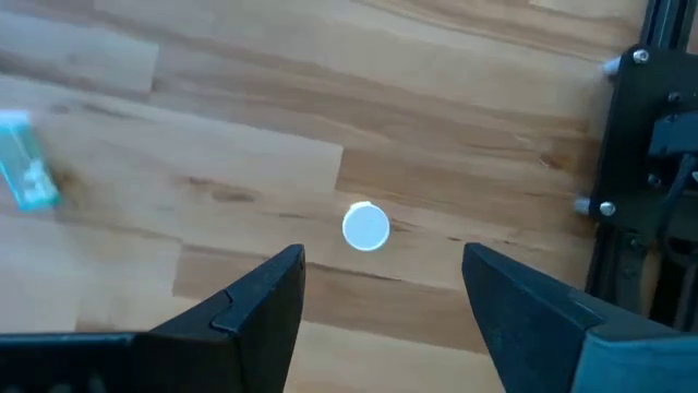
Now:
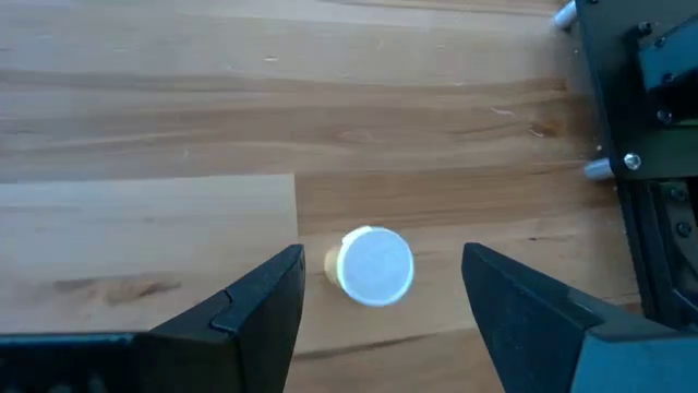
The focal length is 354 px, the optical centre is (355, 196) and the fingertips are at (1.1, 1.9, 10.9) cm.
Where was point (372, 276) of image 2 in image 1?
[363, 232]
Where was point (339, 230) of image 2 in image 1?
[364, 194]
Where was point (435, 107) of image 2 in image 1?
[467, 122]
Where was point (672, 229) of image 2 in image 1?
[618, 270]
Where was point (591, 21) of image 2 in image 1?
[627, 81]
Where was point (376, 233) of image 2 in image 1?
[371, 208]
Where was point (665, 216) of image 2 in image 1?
[618, 259]
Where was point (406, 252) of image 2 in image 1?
[386, 224]
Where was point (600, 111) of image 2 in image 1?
[599, 162]
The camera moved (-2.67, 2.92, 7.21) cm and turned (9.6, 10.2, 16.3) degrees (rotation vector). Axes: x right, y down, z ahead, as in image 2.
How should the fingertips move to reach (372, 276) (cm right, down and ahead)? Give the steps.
Same point in image 1: (363, 232)
Lens distortion: small
Without the rotation = (363, 232) rotated by (-9.6, -10.2, -16.3) degrees = (318, 299)
Shift in x = 318 − 372 = -54 px
Pixels from centre = 318 − 355 = -37 px
Depth = (focal length × move right − pixels from centre × move ahead) / shift = (354 × (-2.67) − (-37) × 7.21) / (-54) = (-945.18 − (-266.77)) / (-54) = -678.41 / (-54) = 12.6 cm
Right of the camera = (x − centre x) × depth / focal length = (372 − 355) × 12.6 / 354 = 0.6 cm
Down from the camera = (y − centre y) × depth / focal length = (276 − 196) × 12.6 / 354 = 2.8 cm
From the fingertips = (right, down, depth) − fingertips = (0.6, 2.8, 12.6) − (1.1, 1.9, 10.9) = (-0.5, 0.9, 1.7) cm
Between the fingers? maybe
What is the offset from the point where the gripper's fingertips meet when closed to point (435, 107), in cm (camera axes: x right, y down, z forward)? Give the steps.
Same point in image 1: (467, 122)
Lens distortion: small
Without the rotation = (467, 122) rotated by (-9.6, -10.2, -16.3) degrees = (384, 165)
Shift in y = 165 − 107 = 58 px
Pixels from centre = 165 − 196 = -31 px
Depth = (focal length × move down − pixels from centre × move ahead) / shift = (354 × 2.92 − (-31) × 7.21) / 58 = (1033.68 − (-223.51)) / 58 = 1257.19 / 58 = 21.7 cm
Right of the camera = (x − centre x) × depth / focal length = (435 − 355) × 21.7 / 354 = 4.9 cm
Down from the camera = (y − centre y) × depth / focal length = (107 − 196) × 21.7 / 354 = -5.5 cm
From the fingertips = (right, down, depth) − fingertips = (4.9, -5.5, 21.7) − (1.1, 1.9, 10.9) = (3.8, -7.4, 10.8) cm
Between the fingers? no
